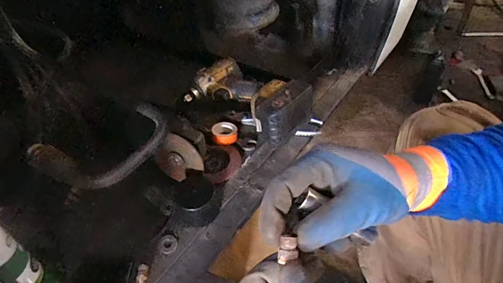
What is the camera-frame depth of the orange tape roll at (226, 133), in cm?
65.7
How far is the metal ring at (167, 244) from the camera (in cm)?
52.6
